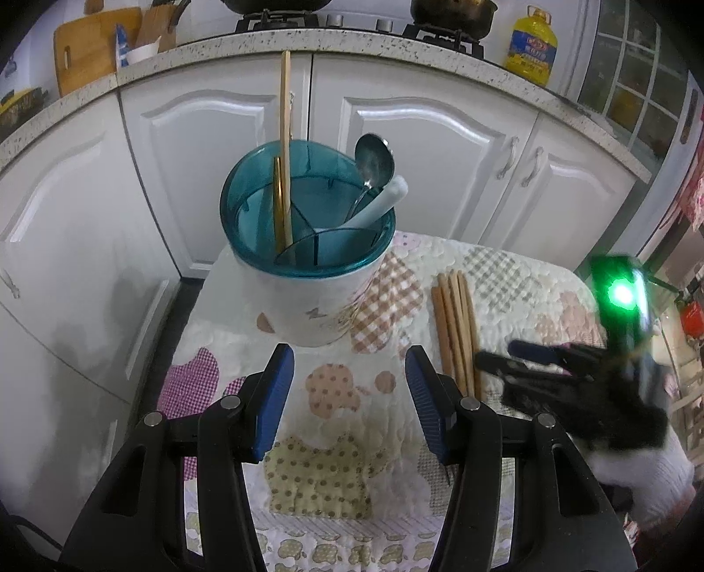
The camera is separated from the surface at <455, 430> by 70 mm.
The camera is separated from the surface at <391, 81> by 361 mm.
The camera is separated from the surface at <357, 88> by 376 mm.
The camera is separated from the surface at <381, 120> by 425 mm.
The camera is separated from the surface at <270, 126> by 434 mm.
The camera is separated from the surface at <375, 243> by 167 mm.
